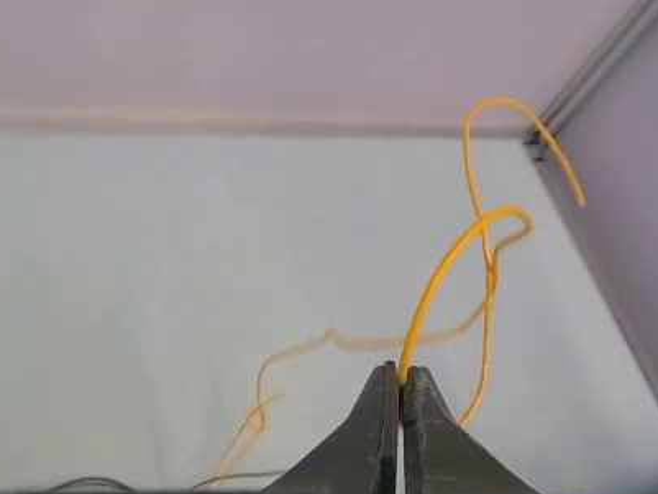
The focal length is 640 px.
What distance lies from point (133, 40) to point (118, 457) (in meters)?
0.354

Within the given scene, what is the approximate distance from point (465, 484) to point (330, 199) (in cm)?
62.6

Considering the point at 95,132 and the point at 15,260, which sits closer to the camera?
the point at 15,260

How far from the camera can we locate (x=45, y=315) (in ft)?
1.733

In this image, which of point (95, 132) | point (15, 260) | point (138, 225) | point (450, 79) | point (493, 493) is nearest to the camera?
point (493, 493)

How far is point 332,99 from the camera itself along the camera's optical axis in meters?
0.738

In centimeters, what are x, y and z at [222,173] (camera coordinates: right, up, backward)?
(-10.5, 7.2, -67.0)

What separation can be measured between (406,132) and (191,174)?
0.284 m

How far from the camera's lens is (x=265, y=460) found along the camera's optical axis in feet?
1.695

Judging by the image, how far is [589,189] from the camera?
865mm

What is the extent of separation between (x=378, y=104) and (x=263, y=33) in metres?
0.182

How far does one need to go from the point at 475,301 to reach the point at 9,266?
439 mm

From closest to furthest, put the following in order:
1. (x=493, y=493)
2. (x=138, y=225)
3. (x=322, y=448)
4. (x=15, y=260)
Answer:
1. (x=493, y=493)
2. (x=322, y=448)
3. (x=15, y=260)
4. (x=138, y=225)

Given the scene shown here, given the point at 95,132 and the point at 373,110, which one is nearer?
the point at 95,132

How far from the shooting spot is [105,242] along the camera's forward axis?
0.582 m

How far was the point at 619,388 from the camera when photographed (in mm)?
689

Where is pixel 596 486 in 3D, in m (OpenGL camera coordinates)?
(0.271, -0.243, -0.605)

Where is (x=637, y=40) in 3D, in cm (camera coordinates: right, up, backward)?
(38.1, 25.6, -77.4)

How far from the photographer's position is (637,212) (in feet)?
2.619

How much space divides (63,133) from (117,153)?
0.160 feet

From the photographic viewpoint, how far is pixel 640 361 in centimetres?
74.5

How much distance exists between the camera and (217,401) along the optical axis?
53.2 centimetres

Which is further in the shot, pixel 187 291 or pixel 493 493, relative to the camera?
pixel 187 291
